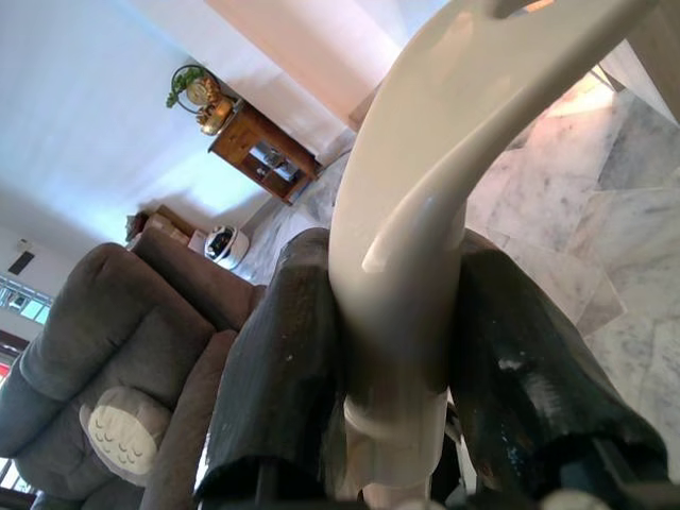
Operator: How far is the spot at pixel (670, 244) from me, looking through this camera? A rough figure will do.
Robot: 88 centimeters
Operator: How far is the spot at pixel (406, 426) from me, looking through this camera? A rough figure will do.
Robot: 9 centimeters
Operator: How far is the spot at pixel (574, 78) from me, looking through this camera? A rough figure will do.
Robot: 8 centimeters
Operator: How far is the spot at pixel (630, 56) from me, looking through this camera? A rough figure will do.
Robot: 85 centimeters
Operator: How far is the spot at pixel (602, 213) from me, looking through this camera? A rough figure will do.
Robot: 104 centimeters
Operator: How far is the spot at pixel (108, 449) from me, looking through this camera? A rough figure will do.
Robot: 111 centimeters
